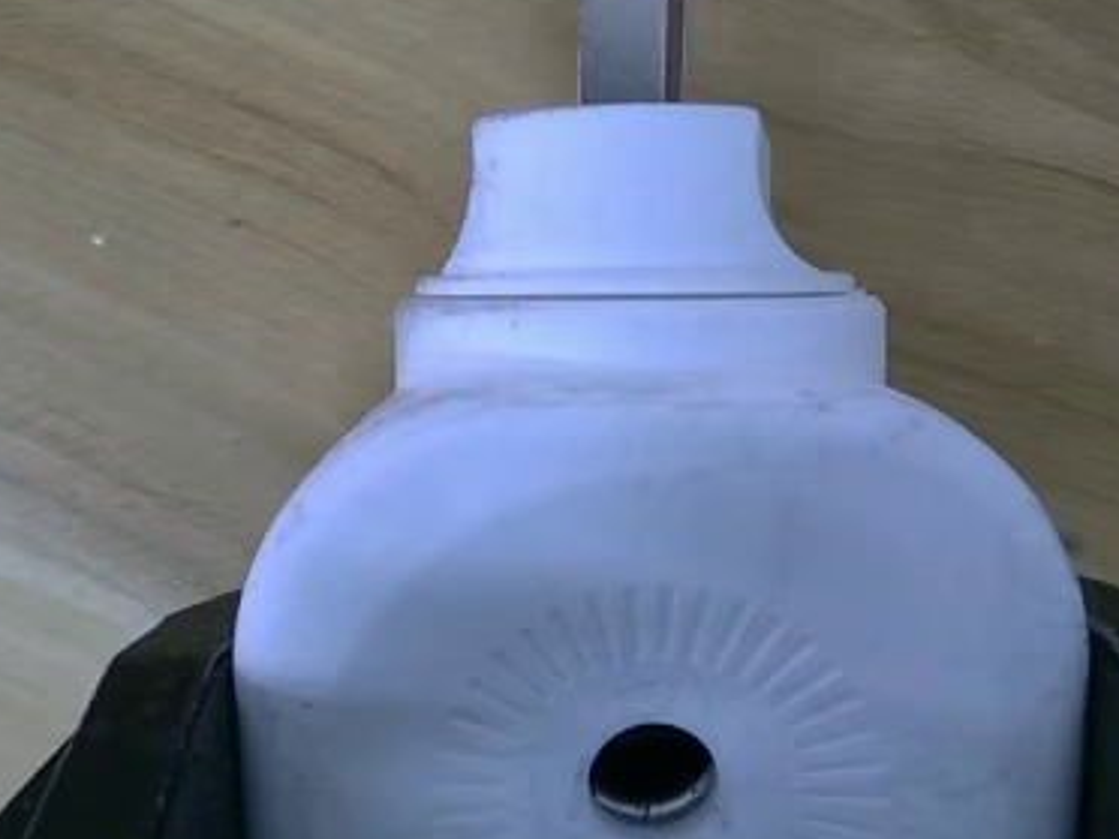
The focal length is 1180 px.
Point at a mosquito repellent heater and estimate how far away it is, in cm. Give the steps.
Location: (651, 789)
Endpoints: (272, 530), (1054, 530)
Apparent span = 1054 - 272 = 782 px
Physical span ≈ 5.2 cm
Depth = focal length * physical span / apparent span = 1180 * 5.2 / 782 = 7.8 cm
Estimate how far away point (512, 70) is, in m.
0.109
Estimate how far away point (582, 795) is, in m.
0.079
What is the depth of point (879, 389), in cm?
7.8
